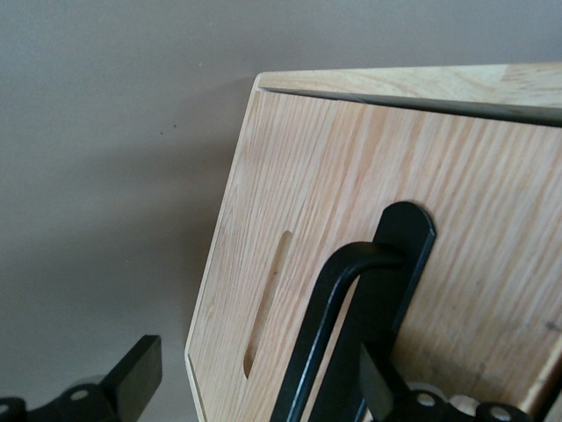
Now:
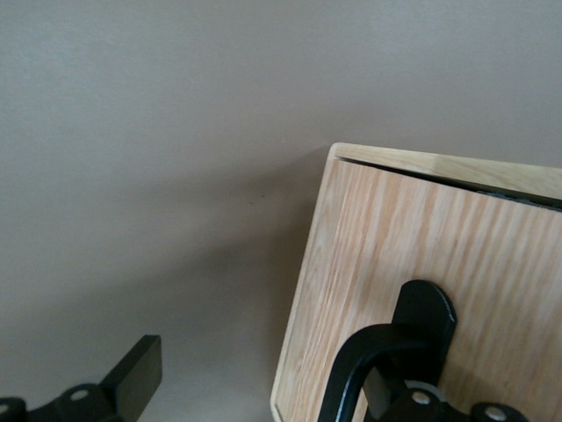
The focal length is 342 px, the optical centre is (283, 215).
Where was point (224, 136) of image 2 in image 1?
[127, 49]
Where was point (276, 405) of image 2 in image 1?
[188, 355]
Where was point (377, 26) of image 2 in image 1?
out of view
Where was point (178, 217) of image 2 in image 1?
[70, 140]
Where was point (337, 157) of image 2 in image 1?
[260, 88]
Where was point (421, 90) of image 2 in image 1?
[358, 27]
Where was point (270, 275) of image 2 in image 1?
[183, 217]
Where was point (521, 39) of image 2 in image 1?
out of view
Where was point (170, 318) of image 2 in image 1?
[64, 258]
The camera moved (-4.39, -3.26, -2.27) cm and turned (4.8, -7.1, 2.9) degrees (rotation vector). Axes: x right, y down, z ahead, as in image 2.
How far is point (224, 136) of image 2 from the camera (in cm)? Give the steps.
Match in image 1: (127, 49)
Lens distortion: small
Without the rotation = (127, 49) rotated by (-4.8, 7.1, -2.9) degrees = (173, 96)
Shift in x = 173 - 224 = -51 px
Pixels from centre = 173 - 283 = -110 px
Depth = (focal length * move right - pixels from centre * move ahead) / shift = (342 * (-4.39) - (-110) * (-2.27)) / (-51) = (-1501.38 - 249.7) / (-51) = -1751.08 / (-51) = 34.3 cm
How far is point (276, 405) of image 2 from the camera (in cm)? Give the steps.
Match in image 1: (188, 355)
Lens distortion: small
Without the rotation = (188, 355) rotated by (-4.8, 7.1, -2.9) degrees = (238, 389)
Shift in x = 238 - 276 = -38 px
Pixels from centre = 238 - 283 = -45 px
Depth = (focal length * move right - pixels from centre * move ahead) / shift = (342 * (-4.39) - (-45) * (-2.27)) / (-38) = (-1501.38 - 102.15) / (-38) = -1603.53 / (-38) = 42.2 cm
